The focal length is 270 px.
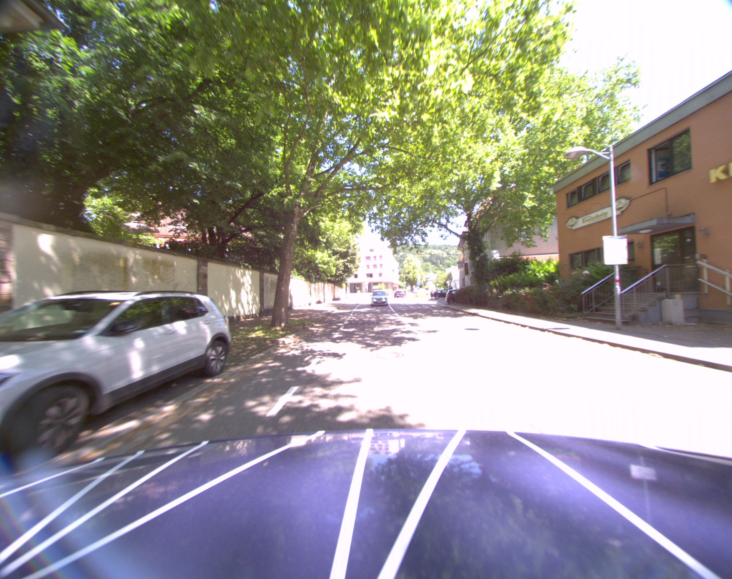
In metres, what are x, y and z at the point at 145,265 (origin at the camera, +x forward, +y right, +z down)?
(8.33, -6.63, -0.71)

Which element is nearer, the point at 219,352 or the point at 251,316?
the point at 219,352

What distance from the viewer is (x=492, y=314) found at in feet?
54.0

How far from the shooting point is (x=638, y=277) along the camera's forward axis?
435 inches

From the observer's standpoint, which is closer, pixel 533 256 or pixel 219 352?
pixel 219 352

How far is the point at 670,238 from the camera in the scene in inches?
388

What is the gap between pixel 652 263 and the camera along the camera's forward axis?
10.5 m

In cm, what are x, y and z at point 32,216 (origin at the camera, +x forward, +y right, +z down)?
(828, -986, -215)

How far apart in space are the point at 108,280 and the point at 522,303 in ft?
52.8

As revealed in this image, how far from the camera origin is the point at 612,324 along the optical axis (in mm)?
9698

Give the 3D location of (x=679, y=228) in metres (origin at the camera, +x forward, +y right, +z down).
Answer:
(9.10, 10.57, -2.04)

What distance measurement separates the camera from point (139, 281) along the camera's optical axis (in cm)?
813

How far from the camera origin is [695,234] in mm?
9026

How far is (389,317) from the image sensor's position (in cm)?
1730

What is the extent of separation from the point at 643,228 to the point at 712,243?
1732 mm

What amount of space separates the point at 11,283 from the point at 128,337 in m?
4.46

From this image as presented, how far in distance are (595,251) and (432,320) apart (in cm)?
851

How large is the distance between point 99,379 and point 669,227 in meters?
14.8

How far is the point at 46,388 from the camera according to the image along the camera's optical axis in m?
2.55

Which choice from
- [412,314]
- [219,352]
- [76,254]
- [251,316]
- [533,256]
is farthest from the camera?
[533,256]

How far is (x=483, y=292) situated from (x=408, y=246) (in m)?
9.28

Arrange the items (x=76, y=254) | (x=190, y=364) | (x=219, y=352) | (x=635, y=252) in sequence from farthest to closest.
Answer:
1. (x=635, y=252)
2. (x=76, y=254)
3. (x=219, y=352)
4. (x=190, y=364)

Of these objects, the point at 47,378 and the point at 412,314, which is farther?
the point at 412,314
